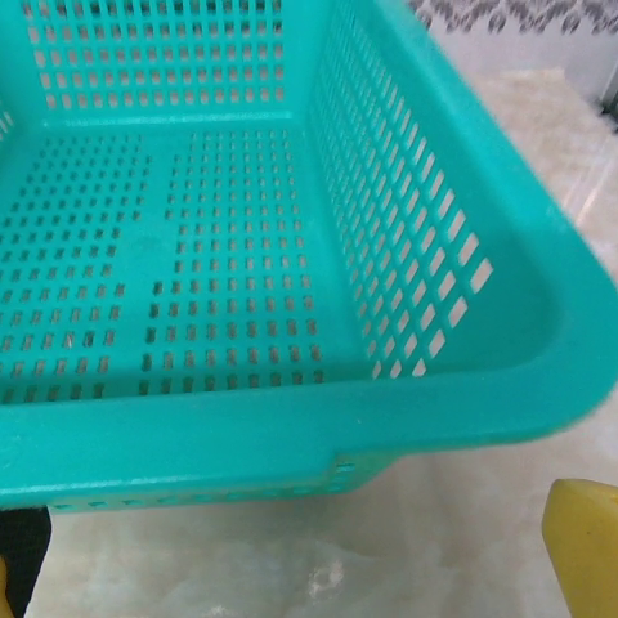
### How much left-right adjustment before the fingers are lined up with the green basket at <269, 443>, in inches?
left by 0.2

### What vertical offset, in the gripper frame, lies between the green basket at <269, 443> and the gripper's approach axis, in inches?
up by 0.7

